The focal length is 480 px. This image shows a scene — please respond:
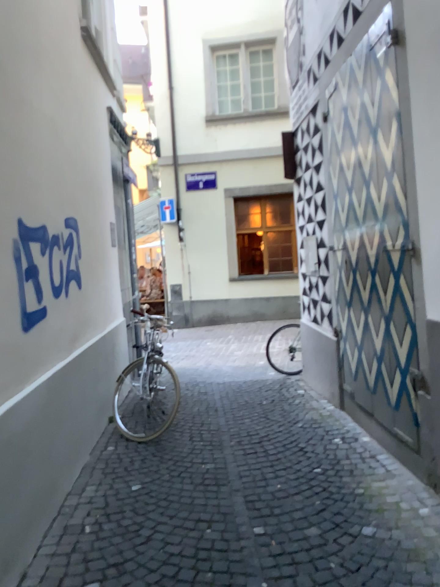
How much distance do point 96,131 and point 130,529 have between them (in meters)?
3.83

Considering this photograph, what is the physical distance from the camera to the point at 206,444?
3.76 meters

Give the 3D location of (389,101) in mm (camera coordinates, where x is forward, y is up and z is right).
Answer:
(2783, 1077, 987)

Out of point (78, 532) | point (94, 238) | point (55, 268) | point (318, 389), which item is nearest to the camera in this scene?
point (78, 532)

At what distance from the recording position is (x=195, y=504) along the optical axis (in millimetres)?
2783

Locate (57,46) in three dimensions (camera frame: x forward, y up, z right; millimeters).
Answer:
(3424, 1716, -1151)

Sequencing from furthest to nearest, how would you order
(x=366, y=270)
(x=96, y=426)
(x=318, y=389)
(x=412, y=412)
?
(x=318, y=389), (x=96, y=426), (x=366, y=270), (x=412, y=412)

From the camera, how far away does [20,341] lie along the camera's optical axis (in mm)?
2404

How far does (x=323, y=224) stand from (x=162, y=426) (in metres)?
2.29

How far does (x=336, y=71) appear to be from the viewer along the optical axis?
3.67 meters

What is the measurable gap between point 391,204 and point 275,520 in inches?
75.6

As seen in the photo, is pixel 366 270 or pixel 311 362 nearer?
pixel 366 270

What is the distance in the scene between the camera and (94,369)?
3.99 m

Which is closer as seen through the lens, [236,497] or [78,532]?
[78,532]

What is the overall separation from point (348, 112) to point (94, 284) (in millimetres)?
2523

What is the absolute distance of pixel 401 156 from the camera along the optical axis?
106 inches

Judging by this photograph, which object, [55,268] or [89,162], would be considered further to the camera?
[89,162]

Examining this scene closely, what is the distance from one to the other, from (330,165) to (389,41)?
1.46 m

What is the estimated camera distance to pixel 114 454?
358 centimetres

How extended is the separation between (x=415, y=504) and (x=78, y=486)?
1991mm

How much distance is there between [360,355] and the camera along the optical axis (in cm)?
370

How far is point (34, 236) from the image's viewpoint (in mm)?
2727

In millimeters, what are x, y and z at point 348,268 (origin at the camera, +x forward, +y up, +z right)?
(3801, 148, 1022)
